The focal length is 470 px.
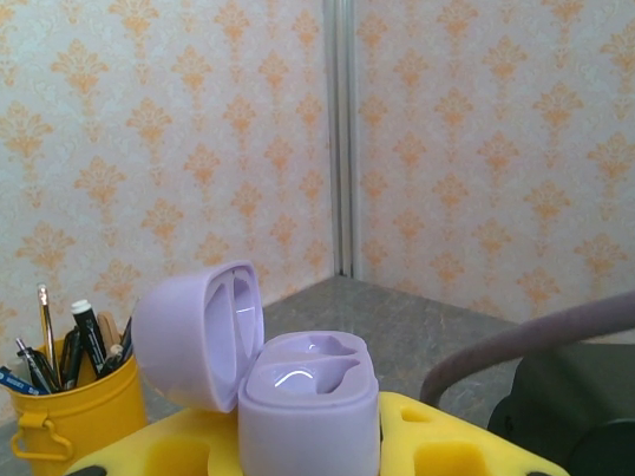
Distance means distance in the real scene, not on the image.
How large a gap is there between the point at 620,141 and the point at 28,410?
2.140 feet

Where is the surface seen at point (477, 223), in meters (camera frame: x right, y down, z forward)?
(0.240, -0.021, 0.700)

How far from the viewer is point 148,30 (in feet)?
1.81

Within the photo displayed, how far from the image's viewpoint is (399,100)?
0.74 metres

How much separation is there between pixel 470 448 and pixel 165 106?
0.59m

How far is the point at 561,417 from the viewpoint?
0.366 ft

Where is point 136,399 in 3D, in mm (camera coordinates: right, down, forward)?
(-144, 128, 361)

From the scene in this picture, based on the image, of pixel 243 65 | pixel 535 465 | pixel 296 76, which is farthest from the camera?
pixel 296 76

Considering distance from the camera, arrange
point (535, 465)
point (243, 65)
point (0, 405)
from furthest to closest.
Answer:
point (243, 65) → point (0, 405) → point (535, 465)

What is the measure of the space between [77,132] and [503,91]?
1.762 feet

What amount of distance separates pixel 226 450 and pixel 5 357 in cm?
53.6

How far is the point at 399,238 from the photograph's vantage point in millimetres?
799

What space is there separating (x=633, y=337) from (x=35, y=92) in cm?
75.2

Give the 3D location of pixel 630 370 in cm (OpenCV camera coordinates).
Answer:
(8.0, 3.4, 11.9)

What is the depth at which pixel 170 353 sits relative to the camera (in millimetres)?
61

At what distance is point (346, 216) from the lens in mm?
840

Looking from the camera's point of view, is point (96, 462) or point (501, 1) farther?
point (501, 1)

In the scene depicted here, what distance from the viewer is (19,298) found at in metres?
0.49

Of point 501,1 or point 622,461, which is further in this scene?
point 501,1

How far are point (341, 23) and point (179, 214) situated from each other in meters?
0.41

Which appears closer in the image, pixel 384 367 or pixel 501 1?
pixel 384 367

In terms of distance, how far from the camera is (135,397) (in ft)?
1.18

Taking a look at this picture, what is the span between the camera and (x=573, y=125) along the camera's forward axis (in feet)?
1.92
